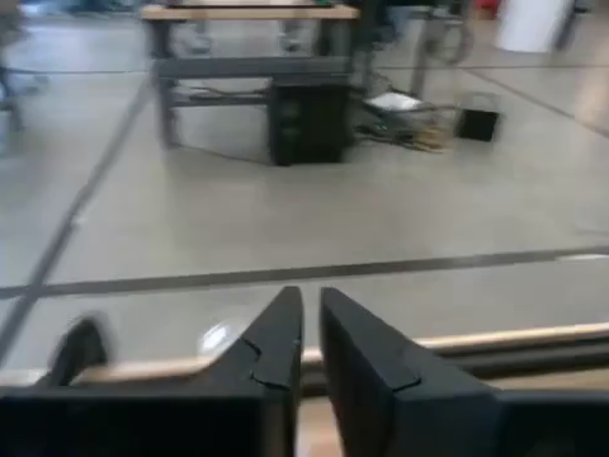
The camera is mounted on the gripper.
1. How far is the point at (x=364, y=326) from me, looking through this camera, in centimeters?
8.1
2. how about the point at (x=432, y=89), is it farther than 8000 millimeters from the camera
No
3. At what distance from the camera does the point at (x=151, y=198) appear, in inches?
89.9
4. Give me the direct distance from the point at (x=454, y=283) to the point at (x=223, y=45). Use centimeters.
231.4
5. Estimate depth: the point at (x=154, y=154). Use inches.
108.6
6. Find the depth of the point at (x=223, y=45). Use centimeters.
295.6
